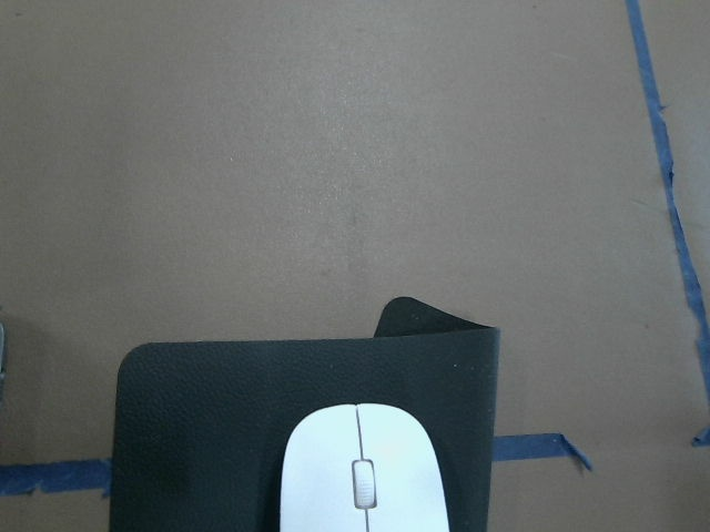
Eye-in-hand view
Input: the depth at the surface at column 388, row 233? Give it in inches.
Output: Roughly 9.1 inches from the viewpoint.
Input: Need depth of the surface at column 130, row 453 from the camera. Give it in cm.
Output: That's 18.1 centimeters.
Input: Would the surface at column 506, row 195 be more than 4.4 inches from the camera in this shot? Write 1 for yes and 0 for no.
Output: 1
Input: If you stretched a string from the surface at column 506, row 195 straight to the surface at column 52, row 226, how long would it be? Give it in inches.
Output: It comes to 7.9 inches.
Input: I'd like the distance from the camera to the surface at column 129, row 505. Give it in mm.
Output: Roughly 177 millimeters from the viewpoint.
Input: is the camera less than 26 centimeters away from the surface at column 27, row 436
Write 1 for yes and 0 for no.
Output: 1
